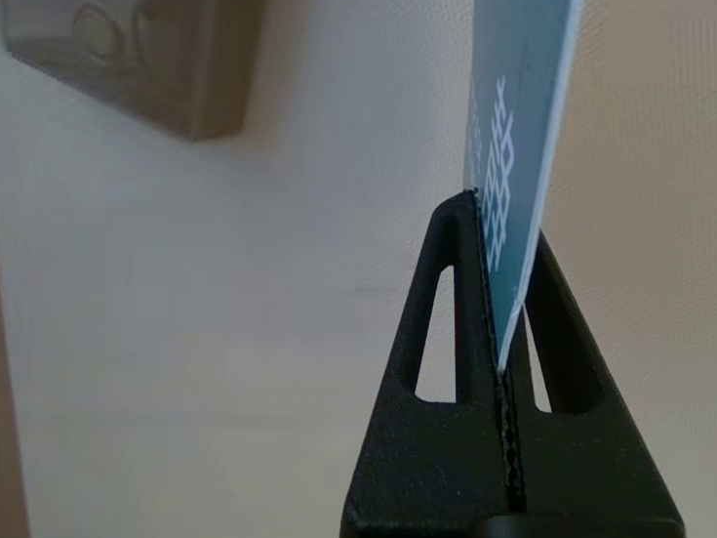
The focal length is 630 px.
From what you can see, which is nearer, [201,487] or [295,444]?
[295,444]

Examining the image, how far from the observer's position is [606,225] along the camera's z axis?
157mm

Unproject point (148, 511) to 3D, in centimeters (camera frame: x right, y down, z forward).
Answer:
(-11.3, 13.2, 36.0)

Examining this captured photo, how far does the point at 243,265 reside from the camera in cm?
22.7

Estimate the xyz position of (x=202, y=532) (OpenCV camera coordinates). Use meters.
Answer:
(-0.081, 0.138, 0.344)

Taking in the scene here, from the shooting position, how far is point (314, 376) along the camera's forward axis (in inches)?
9.45

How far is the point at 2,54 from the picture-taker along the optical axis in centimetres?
22.5

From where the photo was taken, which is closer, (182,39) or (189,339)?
(182,39)

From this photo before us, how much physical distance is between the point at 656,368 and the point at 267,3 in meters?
0.15

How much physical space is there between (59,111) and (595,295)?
189 mm

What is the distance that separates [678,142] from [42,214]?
23.5 centimetres

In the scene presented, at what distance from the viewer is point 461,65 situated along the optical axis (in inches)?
6.04

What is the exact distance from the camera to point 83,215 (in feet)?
0.83

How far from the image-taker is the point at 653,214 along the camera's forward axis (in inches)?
5.91

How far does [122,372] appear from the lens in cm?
29.9

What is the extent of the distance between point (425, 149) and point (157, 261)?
124 millimetres

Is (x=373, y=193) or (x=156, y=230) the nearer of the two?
(x=373, y=193)
